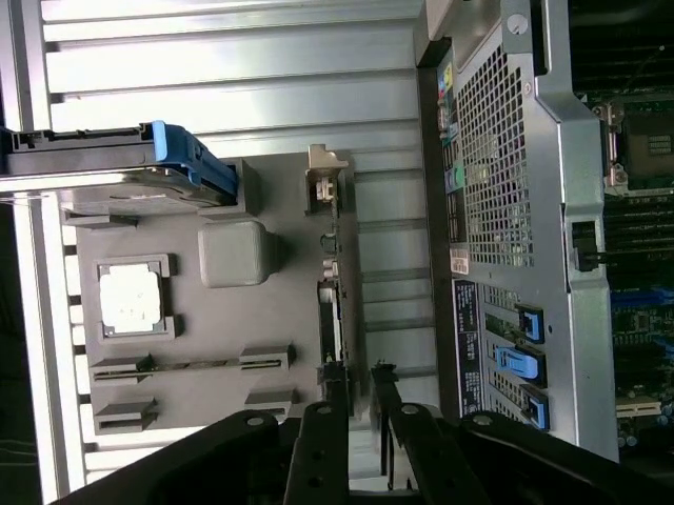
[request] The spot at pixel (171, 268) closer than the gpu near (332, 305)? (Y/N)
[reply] N.
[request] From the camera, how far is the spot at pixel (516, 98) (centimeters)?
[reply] Close to 19.1 cm.
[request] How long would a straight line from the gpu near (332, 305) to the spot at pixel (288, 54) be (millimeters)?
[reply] I get 206 mm.
